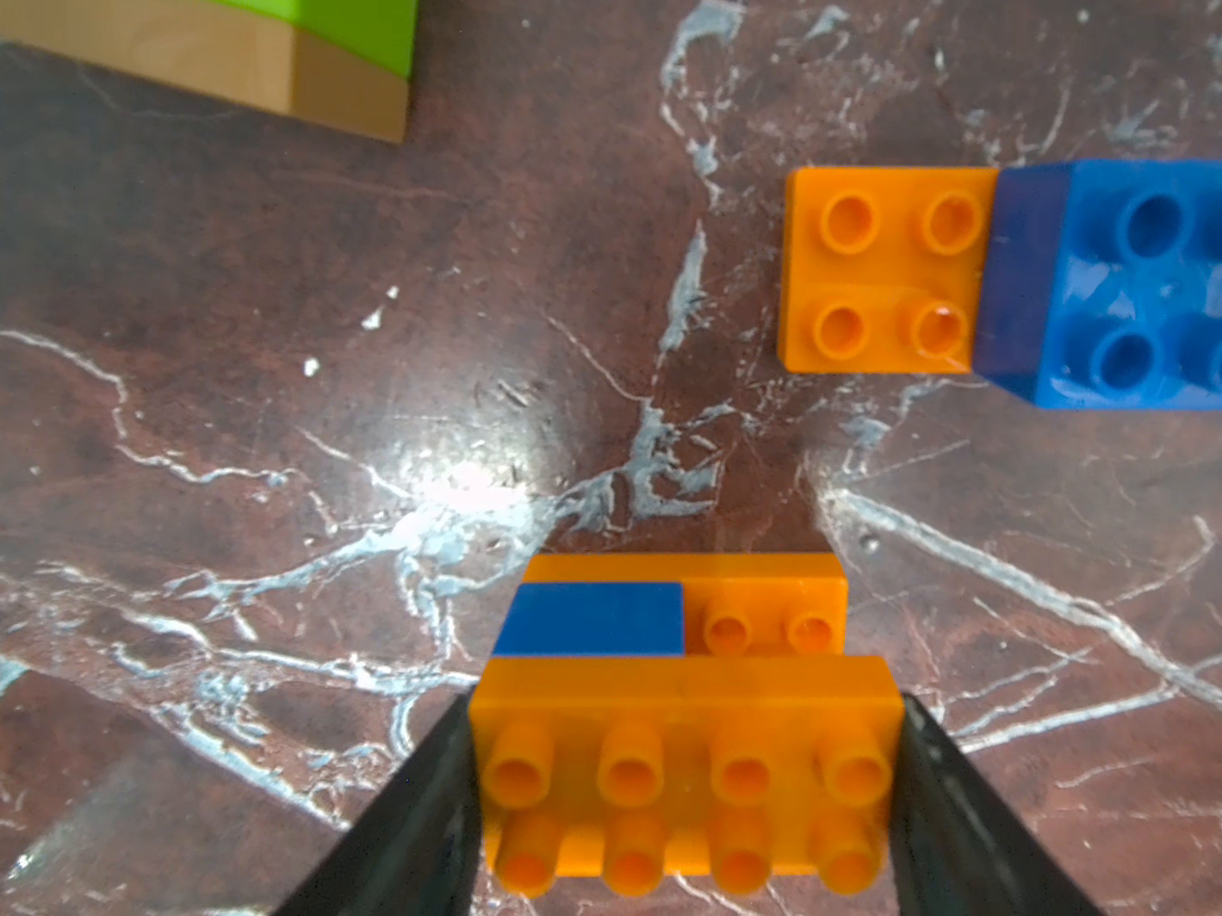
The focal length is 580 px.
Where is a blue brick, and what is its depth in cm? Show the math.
Pixel: (1139, 257)
Edges: (1145, 408), (1147, 162)
Size in pixels = sqrt((1147 - 1145)**2 + (408 - 162)**2) = 246 px
Actual size ~ 3.1 cm
Depth = focal length * actual size / size in pixels = 580 * 3.1 / 246 = 7.3 cm
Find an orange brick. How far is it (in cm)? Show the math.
Pixel: (887, 232)
Edges: (784, 269), (982, 270)
Size in pixels = sqrt((982 - 784)**2 + (270 - 269)**2) = 198 px
Actual size ~ 3.3 cm
Depth = focal length * actual size / size in pixels = 580 * 3.3 / 198 = 9.7 cm
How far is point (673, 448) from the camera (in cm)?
11.5
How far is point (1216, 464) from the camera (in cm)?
11.7
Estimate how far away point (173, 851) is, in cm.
14.2
